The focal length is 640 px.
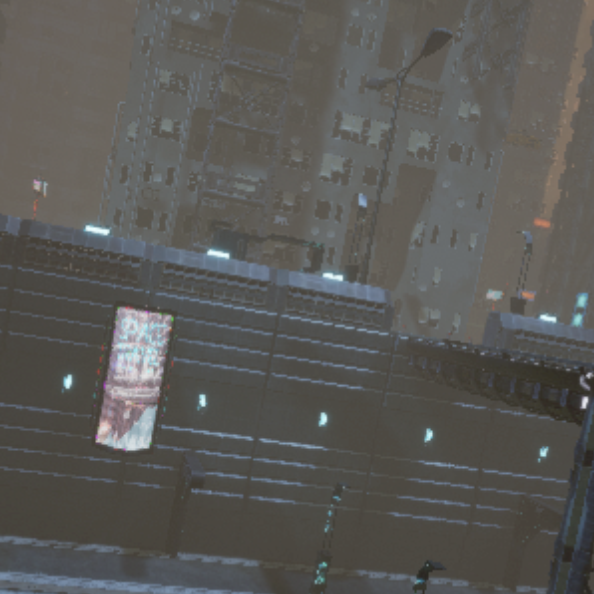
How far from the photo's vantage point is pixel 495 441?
110 feet

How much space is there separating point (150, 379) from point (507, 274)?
2365 inches

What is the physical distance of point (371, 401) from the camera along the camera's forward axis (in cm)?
3143

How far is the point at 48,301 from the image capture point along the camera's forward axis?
27138 mm

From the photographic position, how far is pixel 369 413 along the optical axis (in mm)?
31641

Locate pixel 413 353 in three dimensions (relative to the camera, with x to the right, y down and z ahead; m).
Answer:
(5.64, 2.91, 31.99)

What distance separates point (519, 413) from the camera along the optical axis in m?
33.8

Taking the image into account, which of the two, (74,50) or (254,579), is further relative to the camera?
(74,50)

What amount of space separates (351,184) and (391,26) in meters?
12.1

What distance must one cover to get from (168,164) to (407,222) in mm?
19362

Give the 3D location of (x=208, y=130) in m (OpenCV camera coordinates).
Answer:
(-6.28, -11.33, 44.70)

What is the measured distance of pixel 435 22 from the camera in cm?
5254

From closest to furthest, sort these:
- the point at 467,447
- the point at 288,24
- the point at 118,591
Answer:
1. the point at 118,591
2. the point at 467,447
3. the point at 288,24

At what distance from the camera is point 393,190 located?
47.0 m

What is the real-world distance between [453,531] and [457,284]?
814 inches

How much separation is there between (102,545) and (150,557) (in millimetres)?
2338

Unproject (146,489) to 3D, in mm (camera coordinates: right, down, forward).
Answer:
(-7007, 8958, 28419)

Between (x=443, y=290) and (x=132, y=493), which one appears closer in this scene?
(x=132, y=493)

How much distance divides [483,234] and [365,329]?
21.3 meters

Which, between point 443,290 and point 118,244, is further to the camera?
point 443,290

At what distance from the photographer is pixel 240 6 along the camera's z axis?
138 ft

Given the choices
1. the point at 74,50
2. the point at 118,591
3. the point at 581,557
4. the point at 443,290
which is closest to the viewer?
the point at 581,557

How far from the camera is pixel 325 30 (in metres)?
45.5
